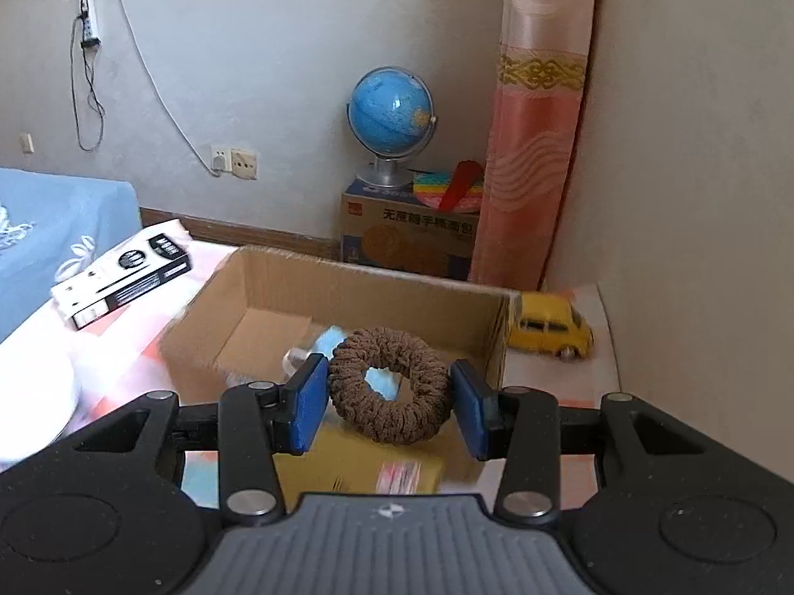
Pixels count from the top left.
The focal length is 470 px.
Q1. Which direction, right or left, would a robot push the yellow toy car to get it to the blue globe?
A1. Left.

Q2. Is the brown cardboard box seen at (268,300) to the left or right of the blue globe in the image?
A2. Left.

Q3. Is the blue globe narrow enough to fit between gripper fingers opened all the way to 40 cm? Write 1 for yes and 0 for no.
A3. 1

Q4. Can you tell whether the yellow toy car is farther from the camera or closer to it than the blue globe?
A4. Closer.

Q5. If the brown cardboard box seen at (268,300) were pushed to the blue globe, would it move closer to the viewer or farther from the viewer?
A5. Farther.

